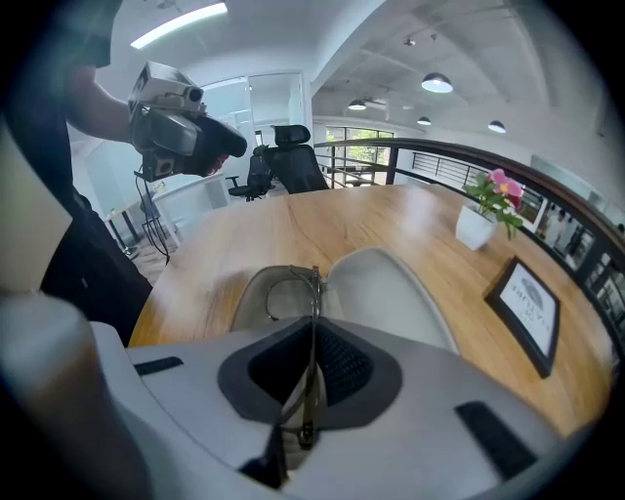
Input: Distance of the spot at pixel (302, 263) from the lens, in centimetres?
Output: 21.0 centimetres
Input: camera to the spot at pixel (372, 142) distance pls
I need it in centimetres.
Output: 110.0 centimetres
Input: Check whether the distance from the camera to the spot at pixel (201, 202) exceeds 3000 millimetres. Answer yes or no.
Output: no
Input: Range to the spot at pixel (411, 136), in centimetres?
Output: 442.3 centimetres
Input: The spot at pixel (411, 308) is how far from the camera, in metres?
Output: 0.103 metres
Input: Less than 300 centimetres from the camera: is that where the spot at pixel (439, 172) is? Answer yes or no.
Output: no
